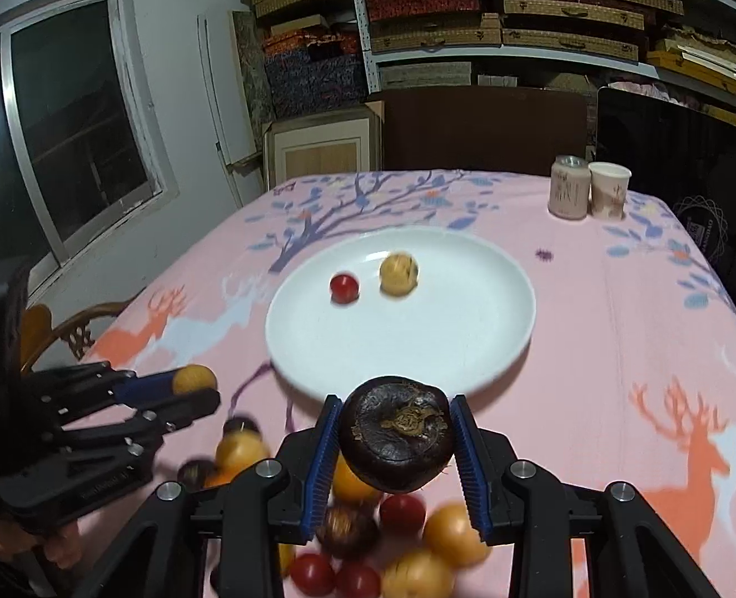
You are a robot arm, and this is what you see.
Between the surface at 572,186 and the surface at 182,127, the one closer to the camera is the surface at 572,186.
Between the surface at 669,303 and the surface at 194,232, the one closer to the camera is the surface at 669,303.
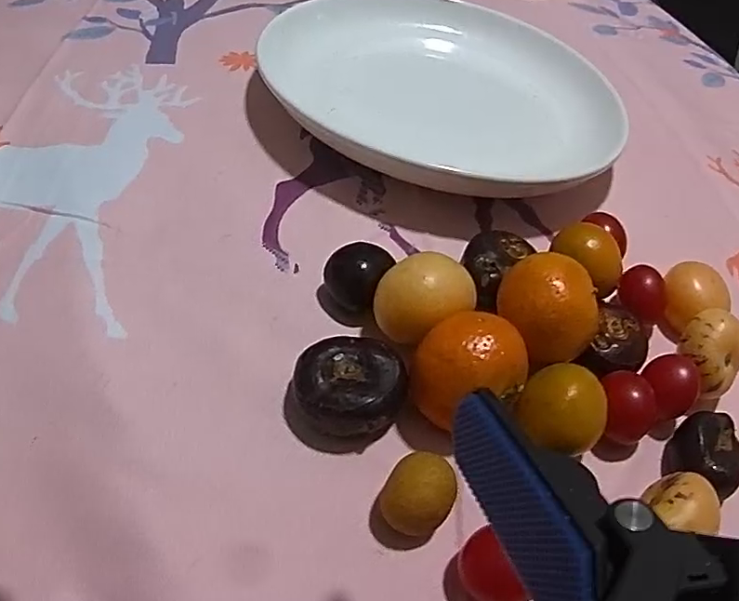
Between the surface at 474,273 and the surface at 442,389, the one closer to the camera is the surface at 442,389.
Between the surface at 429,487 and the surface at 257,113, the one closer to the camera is the surface at 429,487.
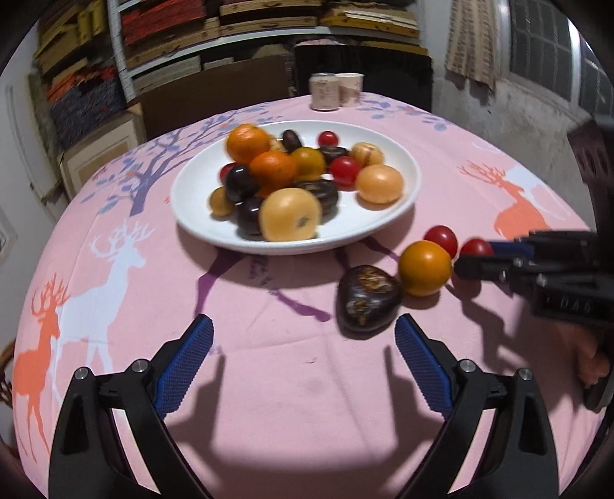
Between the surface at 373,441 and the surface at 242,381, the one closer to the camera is the surface at 373,441.
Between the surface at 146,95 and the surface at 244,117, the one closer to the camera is the surface at 244,117.
